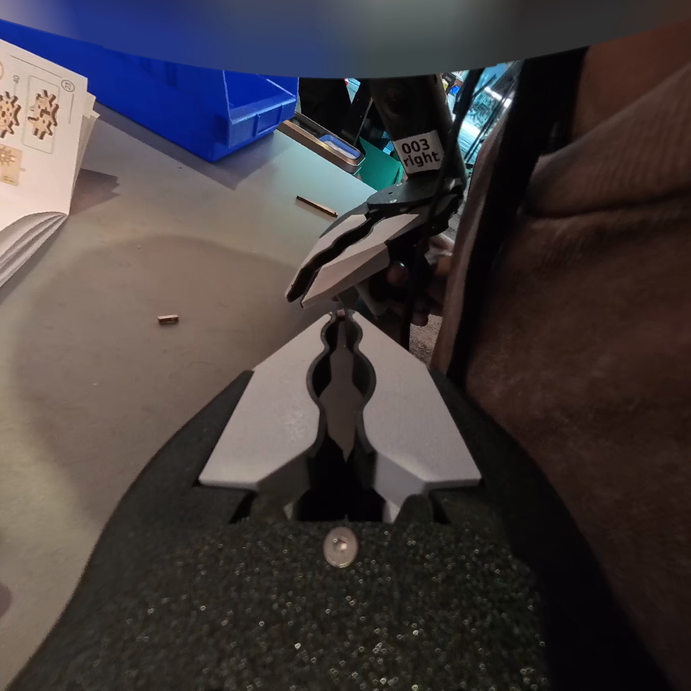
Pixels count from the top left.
Give the depth of the blue bin @ (187, 108) relative to the camera.
27.5 cm.

which is deeper the thin wooden stick @ (316, 206) or the spot at pixel (283, 487)
The thin wooden stick @ (316, 206).

Of the spot at pixel (379, 573) and the spot at pixel (40, 555), which one is farther from the camera?
The spot at pixel (40, 555).

What's the range from the camera to the spot at pixel (67, 485)?
12.1 cm.

Find the distance between the spot at pixel (58, 610) and the camera.
10.2 cm.

Camera-to-spot at pixel (257, 301) range?
22.5 cm.

Tell me the distance from the camera to the spot at pixel (59, 121).
18.8 cm.

Checking: how far is the thin wooden stick @ (316, 206) from the spot at pixel (58, 610)?
36.7 cm.

